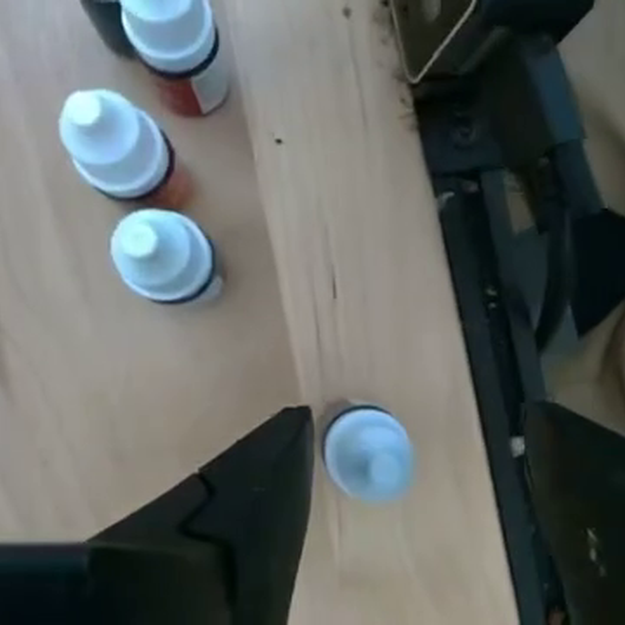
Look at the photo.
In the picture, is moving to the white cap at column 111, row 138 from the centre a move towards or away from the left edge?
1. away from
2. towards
2
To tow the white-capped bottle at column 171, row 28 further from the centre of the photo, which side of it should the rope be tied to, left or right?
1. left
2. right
1
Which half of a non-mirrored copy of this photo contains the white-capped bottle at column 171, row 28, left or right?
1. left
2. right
1
